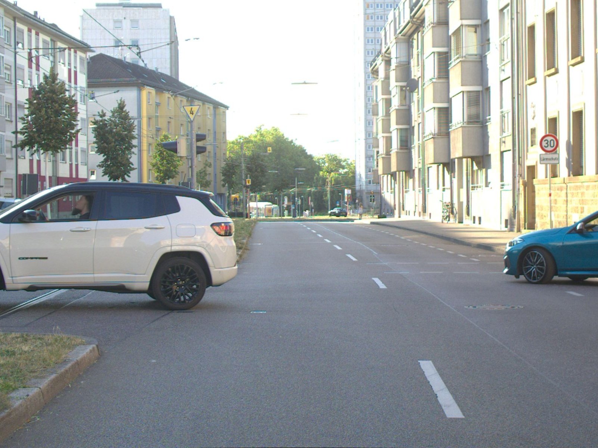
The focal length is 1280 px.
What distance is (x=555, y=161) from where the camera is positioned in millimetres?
39212

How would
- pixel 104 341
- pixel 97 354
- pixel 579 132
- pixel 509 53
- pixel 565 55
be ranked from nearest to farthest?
pixel 97 354 < pixel 104 341 < pixel 579 132 < pixel 565 55 < pixel 509 53

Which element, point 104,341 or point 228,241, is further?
point 228,241

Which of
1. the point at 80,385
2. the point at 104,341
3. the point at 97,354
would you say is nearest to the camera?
the point at 80,385

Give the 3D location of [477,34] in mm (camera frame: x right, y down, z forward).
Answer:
(7451, -7881, 53585)

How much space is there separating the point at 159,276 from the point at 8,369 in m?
6.42

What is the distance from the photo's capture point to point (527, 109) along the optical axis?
46.2 m

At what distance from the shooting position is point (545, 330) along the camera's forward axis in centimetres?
1444

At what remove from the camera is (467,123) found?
54841mm

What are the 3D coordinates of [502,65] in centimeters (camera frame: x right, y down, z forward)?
(817, -631, 5150)

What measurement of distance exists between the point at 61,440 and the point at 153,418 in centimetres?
93

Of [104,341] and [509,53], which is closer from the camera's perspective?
[104,341]

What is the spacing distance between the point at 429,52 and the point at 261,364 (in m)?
66.6

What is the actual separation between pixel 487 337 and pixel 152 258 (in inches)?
188

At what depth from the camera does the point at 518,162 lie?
159 feet

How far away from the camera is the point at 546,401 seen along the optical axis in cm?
962

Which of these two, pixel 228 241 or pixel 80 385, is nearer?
pixel 80 385

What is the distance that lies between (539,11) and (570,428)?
37.5 m

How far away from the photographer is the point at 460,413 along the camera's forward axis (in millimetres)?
9120

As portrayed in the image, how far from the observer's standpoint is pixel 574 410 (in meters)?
9.26

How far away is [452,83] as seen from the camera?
207ft

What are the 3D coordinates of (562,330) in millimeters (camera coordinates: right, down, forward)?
(2969, 1194, 14446)

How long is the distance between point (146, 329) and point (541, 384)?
17.0ft
